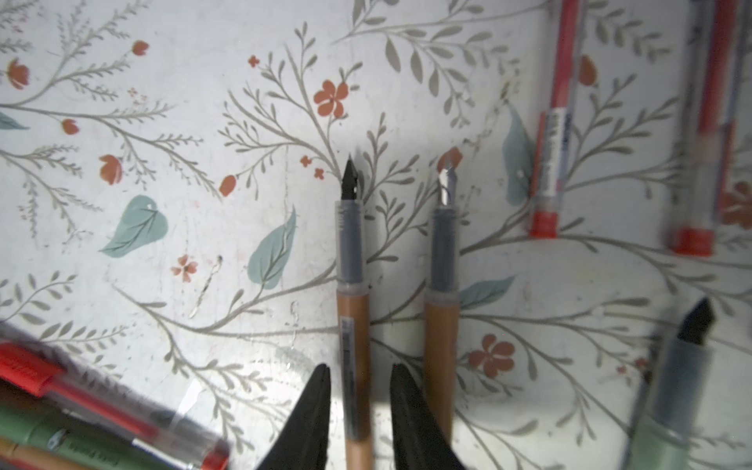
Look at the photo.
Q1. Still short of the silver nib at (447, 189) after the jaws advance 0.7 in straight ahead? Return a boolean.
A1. True

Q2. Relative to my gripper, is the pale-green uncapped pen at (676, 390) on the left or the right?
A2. Right.

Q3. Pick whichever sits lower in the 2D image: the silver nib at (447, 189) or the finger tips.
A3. The finger tips.

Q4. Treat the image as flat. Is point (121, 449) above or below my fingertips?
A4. Below.

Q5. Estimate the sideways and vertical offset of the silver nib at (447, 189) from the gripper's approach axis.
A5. 2.9 cm to the right; 5.8 cm up.

